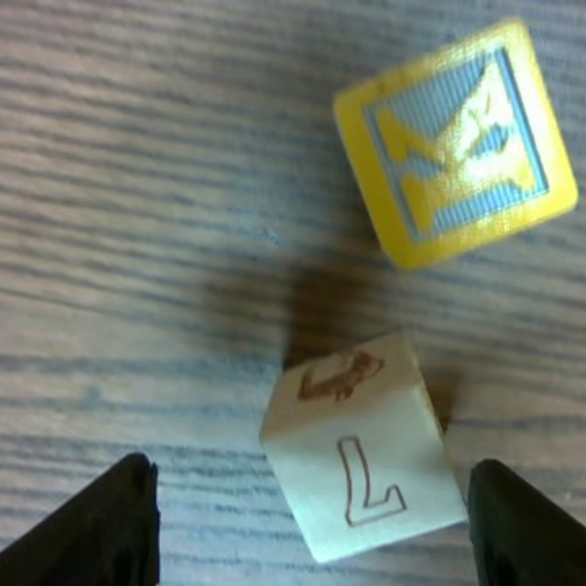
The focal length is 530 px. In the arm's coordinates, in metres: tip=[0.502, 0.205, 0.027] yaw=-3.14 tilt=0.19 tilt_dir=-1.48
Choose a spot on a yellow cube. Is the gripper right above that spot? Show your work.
Yellow cube: pixel (448, 127)
Going straight down, the gripper lands at: (324, 484)
Error right in the picture ≈ 0.019 m
Error up in the picture ≈ 0.061 m
Picture right, in the arm's axes = (cos(yaw), sin(yaw)) = (cos(-3.14), sin(-3.14)) = (-1.000, -0.002)
Picture up, in the arm's axes = (-sin(yaw), cos(yaw)) = (0.002, -1.000)
Move = error right * picture right + error up * picture up = 0.019 * (-1.000, -0.002) + 0.061 * (0.002, -1.000) = (-0.019, -0.061) m
New position = tip + move = (0.502, 0.205) + (-0.019, -0.061) = (0.483, 0.144) m
Length of the move = sqrt((-0.019)^2 + (-0.061)^2) = 0.064 m
Lined up (within 0.02 m)? 0.064 >= 0.02, so no
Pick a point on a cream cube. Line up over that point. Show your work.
Cream cube: pixel (350, 430)
Going straight down, the gripper lands at: (324, 484)
Error right in the picture ≈ 0.005 m
Error up in the picture ≈ 0.011 m
Picture right, in the arm's axes = (cos(yaw), sin(yaw)) = (cos(-3.14), sin(-3.14)) = (-1.000, -0.002)
Picture up, in the arm's axes = (-sin(yaw), cos(yaw)) = (0.002, -1.000)
Move = error right * picture right + error up * picture up = 0.005 * (-1.000, -0.002) + 0.011 * (0.002, -1.000) = (-0.005, -0.011) m
New position = tip + move = (0.502, 0.205) + (-0.005, -0.011) = (0.497, 0.194) m
Length of the move = sqrt((-0.005)^2 + (-0.011)^2) = 0.012 m
Lined up already (within 0.02 m)? 0.012 < 0.02, so yes
